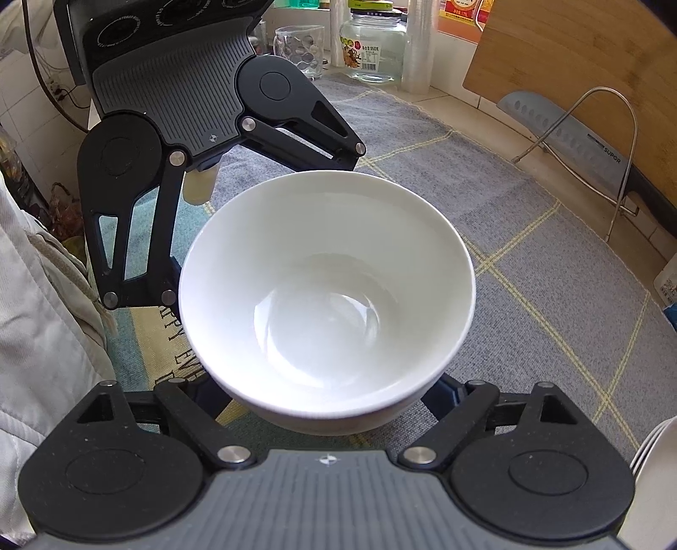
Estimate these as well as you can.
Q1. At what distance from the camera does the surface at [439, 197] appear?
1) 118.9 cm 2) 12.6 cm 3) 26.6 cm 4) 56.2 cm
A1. 3) 26.6 cm

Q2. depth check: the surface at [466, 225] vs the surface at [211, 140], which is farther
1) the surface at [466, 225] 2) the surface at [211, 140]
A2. 1) the surface at [466, 225]

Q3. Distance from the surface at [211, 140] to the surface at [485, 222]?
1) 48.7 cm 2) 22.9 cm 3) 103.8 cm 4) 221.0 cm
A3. 2) 22.9 cm

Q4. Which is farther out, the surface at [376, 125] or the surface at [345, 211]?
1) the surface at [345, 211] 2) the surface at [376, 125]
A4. 2) the surface at [376, 125]

